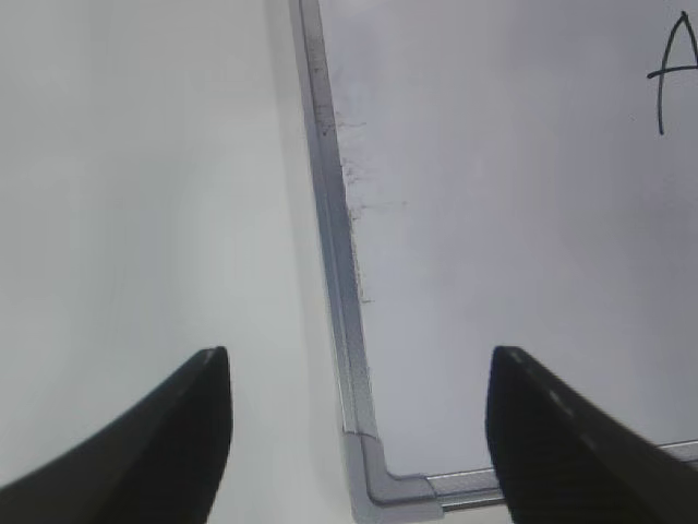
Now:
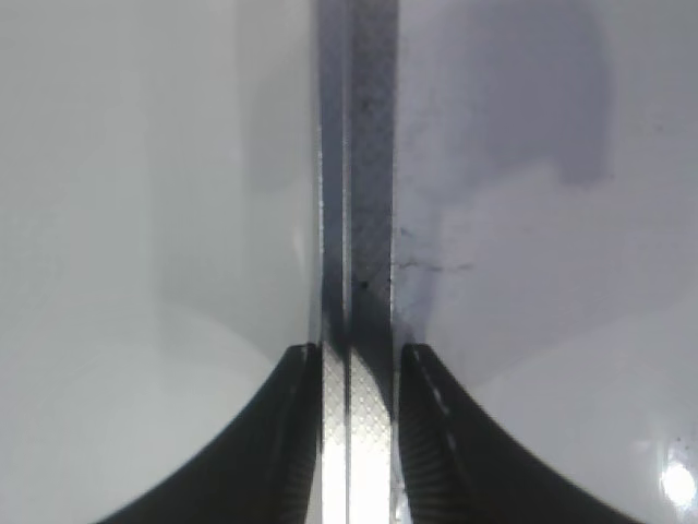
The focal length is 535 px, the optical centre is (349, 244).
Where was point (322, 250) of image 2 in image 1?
[308, 125]
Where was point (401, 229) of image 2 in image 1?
[337, 112]
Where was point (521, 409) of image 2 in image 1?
[399, 181]
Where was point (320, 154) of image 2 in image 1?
[303, 90]
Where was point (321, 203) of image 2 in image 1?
[305, 107]
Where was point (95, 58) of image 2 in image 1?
[224, 70]
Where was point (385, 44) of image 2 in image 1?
[321, 49]
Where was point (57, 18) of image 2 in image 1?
[211, 59]
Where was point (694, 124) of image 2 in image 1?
[443, 61]
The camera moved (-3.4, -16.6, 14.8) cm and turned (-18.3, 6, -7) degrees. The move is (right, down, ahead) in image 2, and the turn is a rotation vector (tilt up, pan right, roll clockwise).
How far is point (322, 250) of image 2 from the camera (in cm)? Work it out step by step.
Same point in image 1: (308, 125)
Lens distortion: small
With the camera's turn undone = (308, 125) rotated by (18.3, -6, 7) degrees = (270, -87)
Shift in y = -87 - 250 = -337 px
Pixels from centre = -87 - 244 = -331 px
Depth = (focal length · move down - pixels from centre · move ahead) / shift = (535 · (-16.6) - (-331) · 14.8) / (-337) = (-8881 - (-4898.8)) / (-337) = -3982.2 / (-337) = 11.8 cm
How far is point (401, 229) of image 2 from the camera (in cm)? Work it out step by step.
Same point in image 1: (337, 112)
Lens distortion: small
With the camera's turn undone = (337, 112) rotated by (18.3, -6, 7) degrees = (305, -98)
Shift in y = -98 - 229 = -327 px
Pixels from centre = -98 - 244 = -342 px
Depth = (focal length · move down - pixels from centre · move ahead) / shift = (535 · (-16.6) - (-342) · 14.8) / (-327) = (-8881 - (-5061.6)) / (-327) = -3819.4 / (-327) = 11.7 cm
